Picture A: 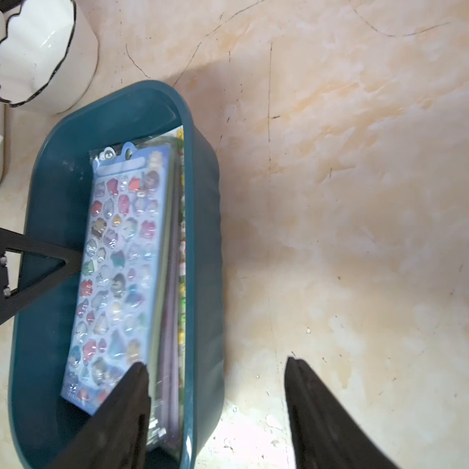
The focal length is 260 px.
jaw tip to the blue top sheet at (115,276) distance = 140 mm
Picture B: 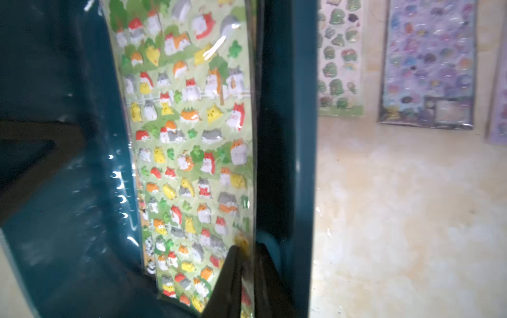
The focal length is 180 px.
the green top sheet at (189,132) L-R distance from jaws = Left 36 mm
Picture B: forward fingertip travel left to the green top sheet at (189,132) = 35 mm
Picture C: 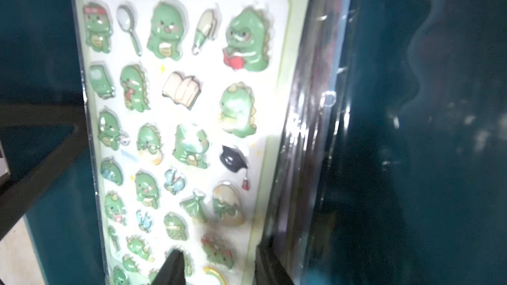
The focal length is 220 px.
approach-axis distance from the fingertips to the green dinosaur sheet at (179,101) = 34 mm
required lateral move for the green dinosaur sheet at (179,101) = Left
